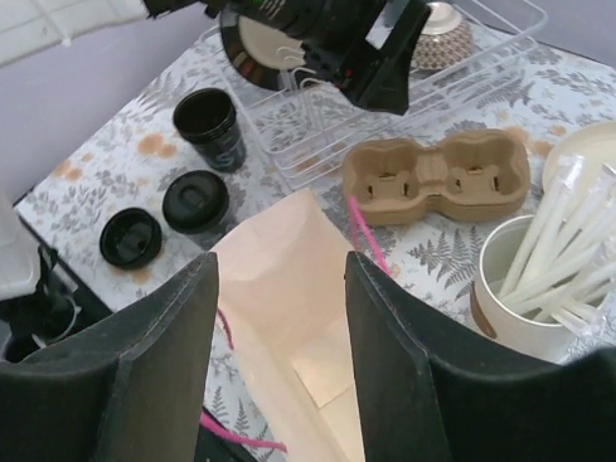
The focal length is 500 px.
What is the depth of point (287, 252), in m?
0.413
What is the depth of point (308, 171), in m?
0.722
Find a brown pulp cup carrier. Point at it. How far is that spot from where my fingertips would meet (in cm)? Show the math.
Where the fingertips would meet: at (280, 264), depth ≈ 14.9 cm
Brown pulp cup carrier: at (474, 176), depth ≈ 61.6 cm
Ahead = object depth − fingertip depth = 61.6 − 14.9 = 46.7 cm
Right of the fingertips ≈ 23.7 cm
Down from the fingertips ≈ -4.9 cm
Straight-line distance = √(ahead² + right² + down²) = √(46.7² + 23.7² + (-4.9)²) = 52.6 cm
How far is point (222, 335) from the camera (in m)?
0.621
